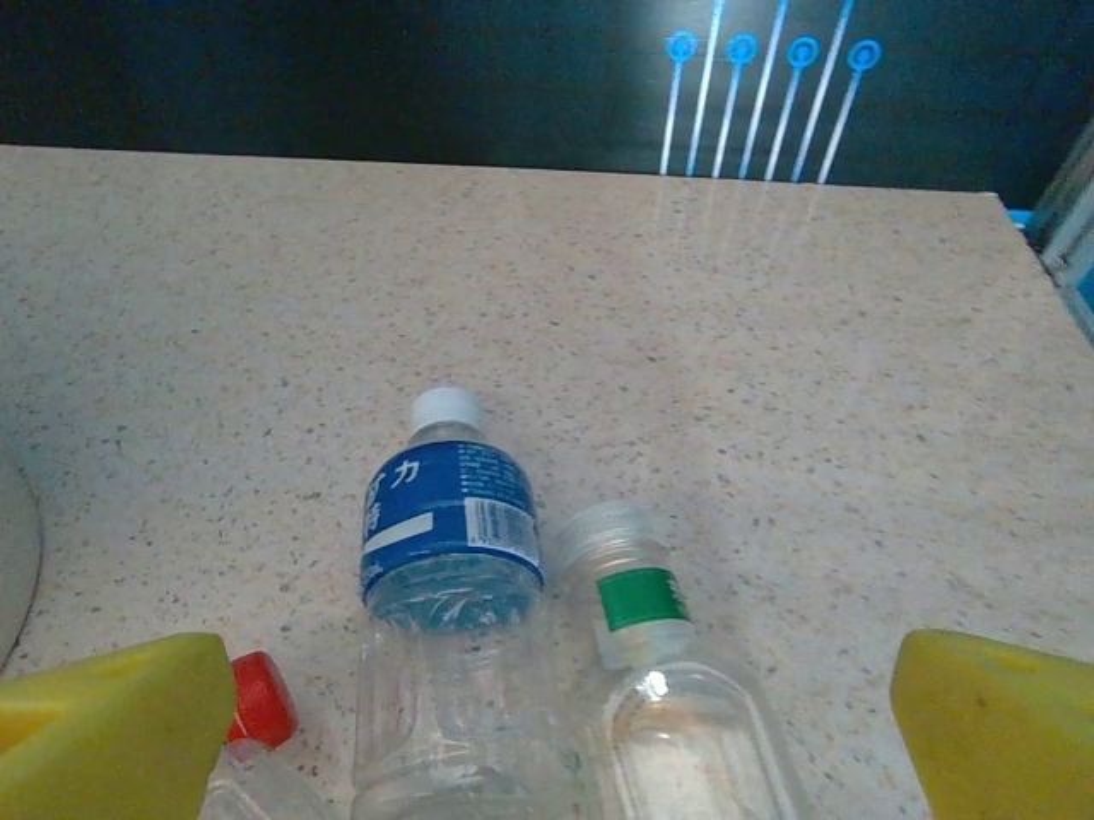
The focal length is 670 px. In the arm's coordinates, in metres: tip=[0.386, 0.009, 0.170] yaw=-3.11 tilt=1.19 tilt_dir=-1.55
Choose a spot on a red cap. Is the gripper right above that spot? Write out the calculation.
Red cap: pixel (260, 697)
Going straight down, the gripper lands: below the picture
Offset right in the picture ≈ -0.088 m
Offset up in the picture ≈ 0.035 m
Picture right, in the arm's axes = (cos(yaw), sin(yaw)) = (cos(-3.11), sin(-3.11)) = (-1.000, -0.032)
Picture up, in the arm's axes = (-sin(yaw), cos(yaw)) = (0.032, -1.000)
Move = offset right × picture right + offset up × picture up = -0.088 × (-1.000, -0.032) + 0.035 × (0.032, -1.000) = (0.089, -0.032) m
Goal = tip + move = (0.386, 0.009) + (0.089, -0.032) = (0.475, -0.023) m
Distance to move = √(0.089² + (-0.032)²) = 0.095 m
Lined up (within 0.02 m)? 0.095 ≥ 0.02, so no
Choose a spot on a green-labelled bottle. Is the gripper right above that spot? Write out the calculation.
Green-labelled bottle: pixel (641, 598)
Going straight down, the gripper lands: below the picture
Offset right in the picture ≈ 0.030 m
Offset up in the picture ≈ 0.064 m
Picture right, in the arm's axes = (cos(yaw), sin(yaw)) = (cos(-3.11), sin(-3.11)) = (-1.000, -0.032)
Picture up, in the arm's axes = (-sin(yaw), cos(yaw)) = (0.032, -1.000)
Move = offset right × picture right + offset up × picture up = 0.030 × (-1.000, -0.032) + 0.064 × (0.032, -1.000) = (-0.028, -0.065) m
Goal = tip + move = (0.386, 0.009) + (-0.028, -0.065) = (0.358, -0.056) m
Distance to move = √((-0.028)² + (-0.065)²) = 0.071 m
Lined up (within 0.02 m)? 0.071 ≥ 0.02, so no
